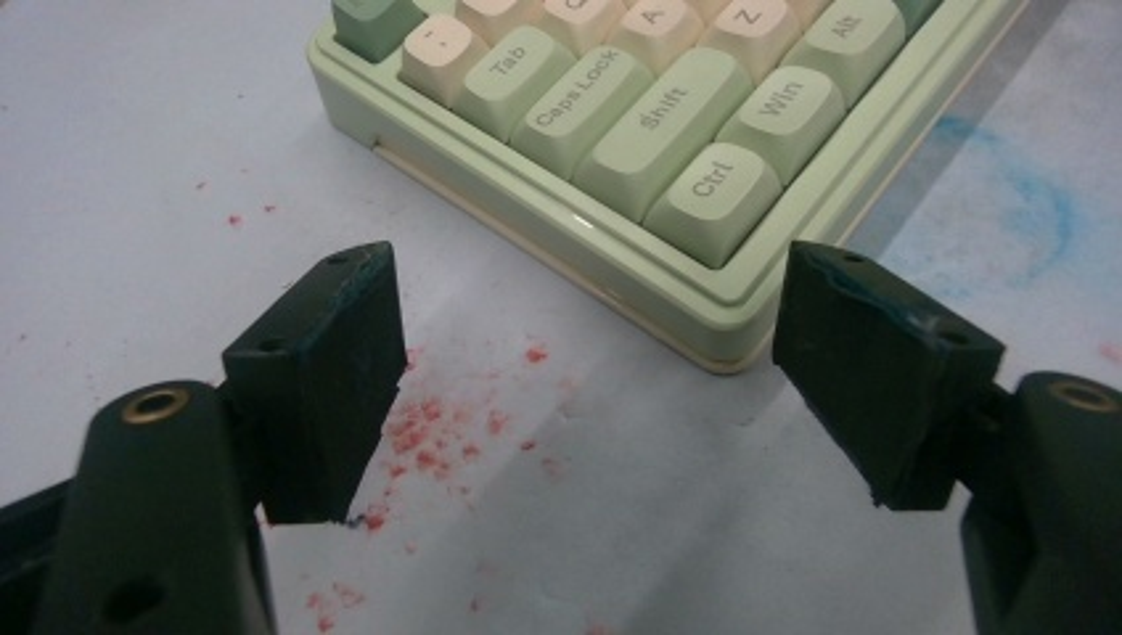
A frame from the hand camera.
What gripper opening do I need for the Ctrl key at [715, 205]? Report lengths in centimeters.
approximately 2.2 cm
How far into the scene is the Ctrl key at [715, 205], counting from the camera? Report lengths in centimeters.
approximately 10.6 cm
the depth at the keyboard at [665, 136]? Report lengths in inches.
approximately 4.5 in
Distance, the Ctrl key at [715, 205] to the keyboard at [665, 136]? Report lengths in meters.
approximately 0.019 m
